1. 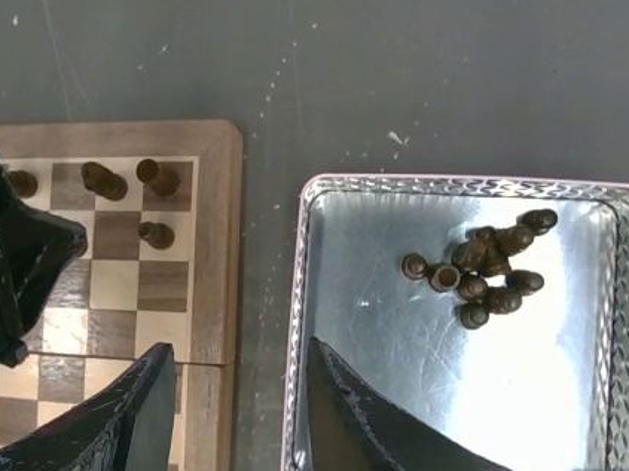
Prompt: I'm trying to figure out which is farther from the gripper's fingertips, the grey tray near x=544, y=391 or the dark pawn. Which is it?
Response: the grey tray

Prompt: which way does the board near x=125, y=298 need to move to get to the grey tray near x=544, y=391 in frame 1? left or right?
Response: right

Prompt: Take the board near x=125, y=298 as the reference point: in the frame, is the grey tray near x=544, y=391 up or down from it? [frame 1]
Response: down

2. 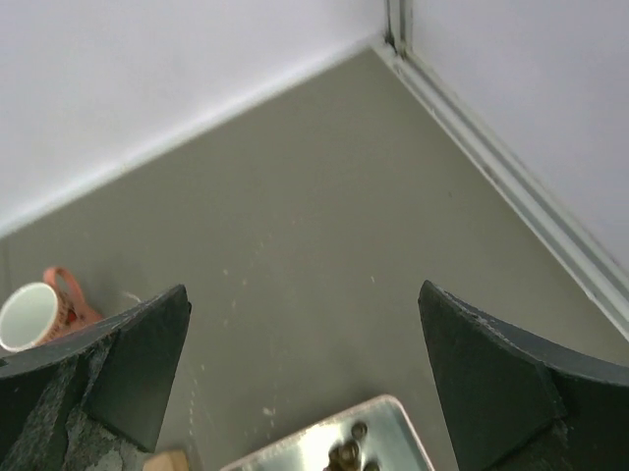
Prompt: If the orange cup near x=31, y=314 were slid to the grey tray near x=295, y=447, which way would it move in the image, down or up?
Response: down

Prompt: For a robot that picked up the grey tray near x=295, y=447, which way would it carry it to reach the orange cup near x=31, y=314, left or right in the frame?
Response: left

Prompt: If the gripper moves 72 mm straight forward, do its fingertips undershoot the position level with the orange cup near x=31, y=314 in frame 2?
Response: yes

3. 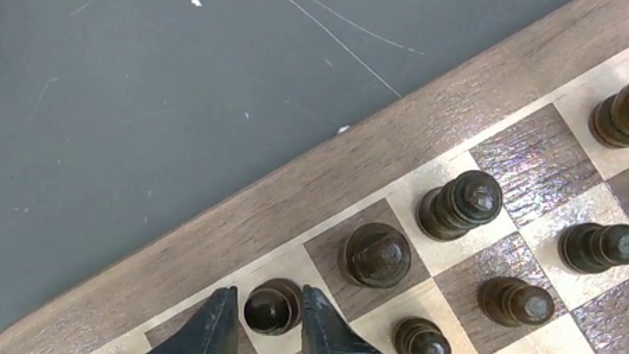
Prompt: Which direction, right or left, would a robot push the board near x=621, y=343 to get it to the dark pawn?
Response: left

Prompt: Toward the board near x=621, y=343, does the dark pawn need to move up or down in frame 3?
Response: down

